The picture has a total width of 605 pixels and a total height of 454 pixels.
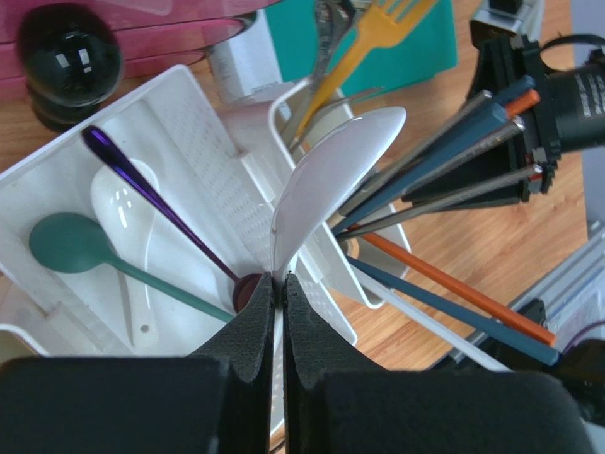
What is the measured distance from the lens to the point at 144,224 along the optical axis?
0.928ft

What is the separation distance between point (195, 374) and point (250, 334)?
2.27 inches

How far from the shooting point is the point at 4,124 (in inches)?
9.36

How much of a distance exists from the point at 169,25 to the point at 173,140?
0.124 meters

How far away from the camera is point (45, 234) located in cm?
24.3

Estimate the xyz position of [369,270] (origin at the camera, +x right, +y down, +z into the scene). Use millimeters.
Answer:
(40, 26, 246)

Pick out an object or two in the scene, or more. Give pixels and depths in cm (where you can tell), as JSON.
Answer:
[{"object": "yellow fork", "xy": [365, 38], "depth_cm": 17.3}, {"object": "purple spoon", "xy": [150, 195]}, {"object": "teal spoon", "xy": [77, 244], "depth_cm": 25.0}]

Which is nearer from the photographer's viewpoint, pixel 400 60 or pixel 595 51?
pixel 595 51

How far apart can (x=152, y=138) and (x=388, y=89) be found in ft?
0.711

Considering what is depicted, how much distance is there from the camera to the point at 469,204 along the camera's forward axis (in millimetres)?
330

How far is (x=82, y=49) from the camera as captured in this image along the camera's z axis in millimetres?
119

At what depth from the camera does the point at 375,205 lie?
227 mm

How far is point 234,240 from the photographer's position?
0.323m

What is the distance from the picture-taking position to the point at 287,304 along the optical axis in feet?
0.357

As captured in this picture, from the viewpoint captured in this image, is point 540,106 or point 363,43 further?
point 540,106

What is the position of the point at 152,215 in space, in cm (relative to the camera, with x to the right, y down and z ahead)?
(-10.7, -0.8, 28.5)

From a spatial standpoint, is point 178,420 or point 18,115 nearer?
point 178,420

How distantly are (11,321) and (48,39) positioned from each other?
0.099 m
